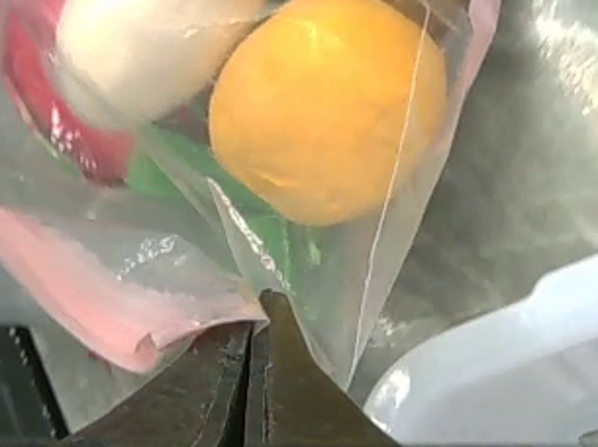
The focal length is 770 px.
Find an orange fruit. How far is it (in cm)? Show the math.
Location: (328, 100)
Opposite edges: (254, 195), (403, 15)
Apparent span = sqrt((403 - 254)^2 + (195 - 15)^2) = 234 px
Actual span: about 6.1 cm
Depth = focal length * actual span / apparent span = 770 * 6.1 / 234 = 20.1 cm
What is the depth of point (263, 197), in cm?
20.0
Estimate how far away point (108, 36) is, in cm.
20.4
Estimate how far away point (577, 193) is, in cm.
27.8
